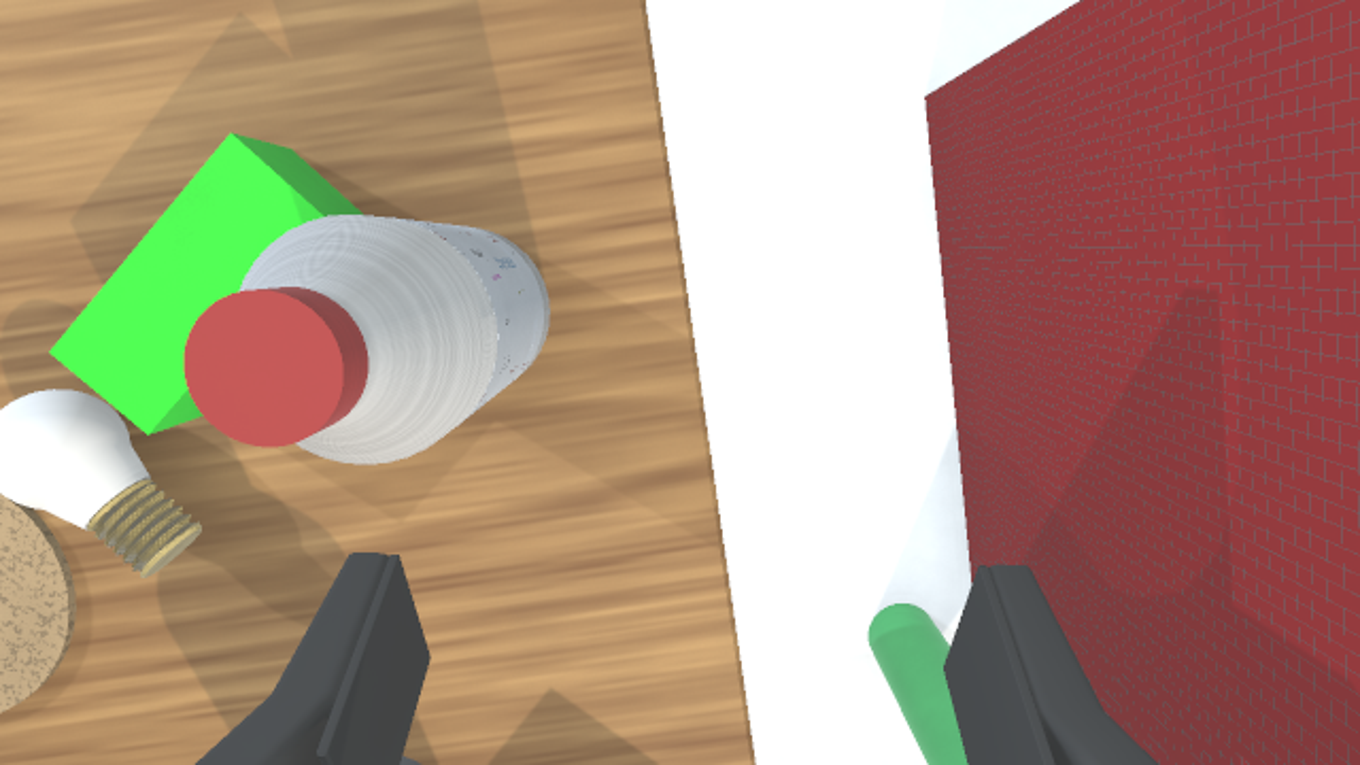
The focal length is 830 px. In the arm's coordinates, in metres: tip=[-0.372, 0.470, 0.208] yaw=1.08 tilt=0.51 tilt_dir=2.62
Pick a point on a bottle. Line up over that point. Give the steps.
Bottle: pixel (366, 336)
Spot straight below the gripper: (679, 368)
Error right in the picture ≈ -0.067 m
Error up in the picture ≈ 0.025 m
Picture right, in the arm's axes = (cos(yaw), sin(yaw)) = (cos(1.08), sin(1.08)) = (0.471, 0.882)
Picture up, in the arm's axes = (-sin(yaw), cos(yaw)) = (-0.882, 0.471)
Move = error right × picture right + error up × picture up = -0.067 × (0.471, 0.882) + 0.025 × (-0.882, 0.471) = (-0.054, -0.047) m
New position = tip + move = (-0.372, 0.470) + (-0.054, -0.047) = (-0.426, 0.423) m
Length of the move = √((-0.054)² + (-0.047)²) = 0.072 m
Lined up before the move (within 0.02 m)? 0.072 ≥ 0.02, so no
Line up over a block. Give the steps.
Block: pixel (190, 275)
Spot straight below the gripper: (679, 368)
Error right in the picture ≈ -0.157 m
Error up in the picture ≈ 0.034 m
Picture right, in the arm's axes = (cos(yaw), sin(yaw)) = (cos(1.08), sin(1.08)) = (0.471, 0.882)
Picture up, in the arm's axes = (-sin(yaw), cos(yaw)) = (-0.882, 0.471)
Move = error right × picture right + error up × picture up = -0.157 × (0.471, 0.882) + 0.034 × (-0.882, 0.471) = (-0.104, -0.122) m
New position = tip + move = (-0.372, 0.470) + (-0.104, -0.122) = (-0.476, 0.348) m
Length of the move = √((-0.104)² + (-0.122)²) = 0.160 m
Lined up before the move (within 0.02 m)? 0.160 ≥ 0.02, so no
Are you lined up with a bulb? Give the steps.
Bulb: pixel (90, 477)
Spot straight below the gripper: (679, 368)
Error right in the picture ≈ -0.201 m
Error up in the picture ≈ -0.035 m
Picture right, in the arm's axes = (cos(yaw), sin(yaw)) = (cos(1.08), sin(1.08)) = (0.471, 0.882)
Picture up, in the arm's axes = (-sin(yaw), cos(yaw)) = (-0.882, 0.471)
Move = error right × picture right + error up × picture up = -0.201 × (0.471, 0.882) + (-0.035) × (-0.882, 0.471) = (-0.064, -0.194) m
New position = tip + move = (-0.372, 0.470) + (-0.064, -0.194) = (-0.436, 0.276) m
Length of the move = √((-0.064)² + (-0.194)²) = 0.204 m
Lined up (within 0.02 m)? 0.204 ≥ 0.02, so no
